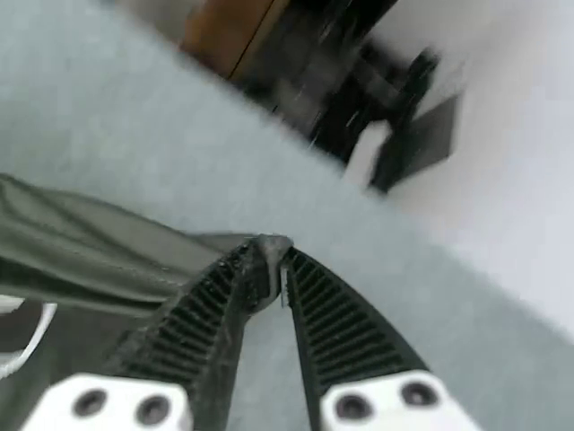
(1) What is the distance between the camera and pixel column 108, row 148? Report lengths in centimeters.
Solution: 34.0cm
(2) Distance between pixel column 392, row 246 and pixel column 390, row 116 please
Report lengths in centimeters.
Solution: 119.9cm
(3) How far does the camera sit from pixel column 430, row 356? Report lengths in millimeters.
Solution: 422mm
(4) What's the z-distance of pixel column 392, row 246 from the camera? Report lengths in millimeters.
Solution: 448mm
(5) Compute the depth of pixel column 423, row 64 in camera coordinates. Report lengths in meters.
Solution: 1.591m
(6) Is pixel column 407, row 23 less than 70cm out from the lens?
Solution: nope
